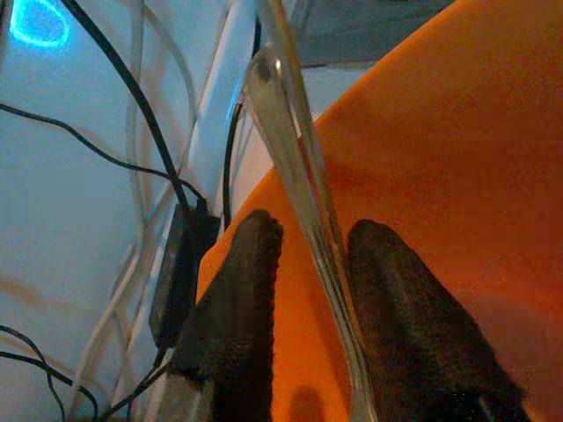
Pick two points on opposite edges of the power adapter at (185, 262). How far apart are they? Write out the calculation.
Actual size ≈ 15.5 cm
Edge pixels: (165, 352), (200, 202)
Size in the image = √((200 − 165)² + (352 − 202)²) = 154 px
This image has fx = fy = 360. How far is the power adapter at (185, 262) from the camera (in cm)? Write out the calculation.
Depth = focal length × actual size ÷ size in the image = 360 × 15.5 ÷ 154 = 36.2 cm
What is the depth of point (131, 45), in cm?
30.7
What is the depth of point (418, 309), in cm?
6.5
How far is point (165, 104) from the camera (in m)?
0.340
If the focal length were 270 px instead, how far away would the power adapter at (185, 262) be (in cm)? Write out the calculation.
Depth = focal length × actual size ÷ size in the image = 270 × 15.5 ÷ 154 = 27.2 cm
